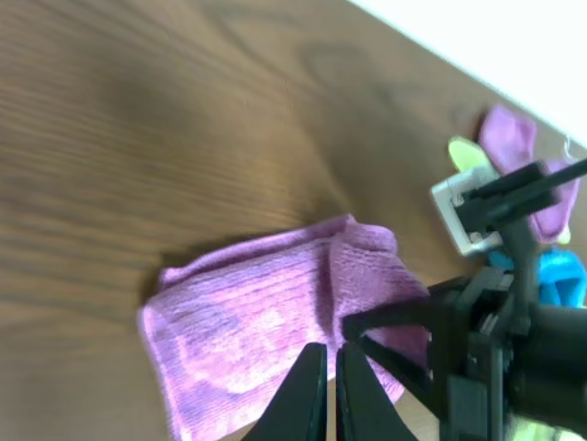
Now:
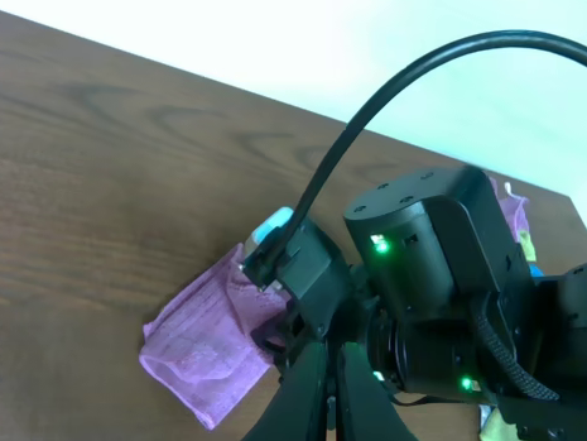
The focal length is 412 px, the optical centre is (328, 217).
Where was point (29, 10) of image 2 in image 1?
out of view
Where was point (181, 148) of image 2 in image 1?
[103, 14]
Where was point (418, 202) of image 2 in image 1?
moved
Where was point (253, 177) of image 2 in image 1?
[228, 85]
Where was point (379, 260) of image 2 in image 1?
moved
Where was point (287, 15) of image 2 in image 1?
out of view
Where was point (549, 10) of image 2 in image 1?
out of view
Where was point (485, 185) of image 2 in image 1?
moved
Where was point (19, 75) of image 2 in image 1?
out of view
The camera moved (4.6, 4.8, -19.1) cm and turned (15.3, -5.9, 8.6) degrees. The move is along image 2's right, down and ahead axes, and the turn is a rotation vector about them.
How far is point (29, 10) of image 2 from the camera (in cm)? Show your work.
Match in image 1: out of view, so can't triangulate
Estimated depth: about 51.1 cm
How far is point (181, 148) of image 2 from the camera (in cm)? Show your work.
Match in image 1: (103, 14)
Lens distortion: small
Without the rotation = (103, 14) rotated by (-15.3, 5.9, -8.6) degrees = (153, 171)
Shift in x = 153 - 181 = -28 px
Pixels from centre = 153 - 328 = -175 px
Depth = (focal length * move right - pixels from centre * move ahead) / shift = (412 * 4.6 - (-175) * (-19.1)) / (-28) = (1895.2 - 3342.5) / (-28) = -1447.3 / (-28) = 51.7 cm
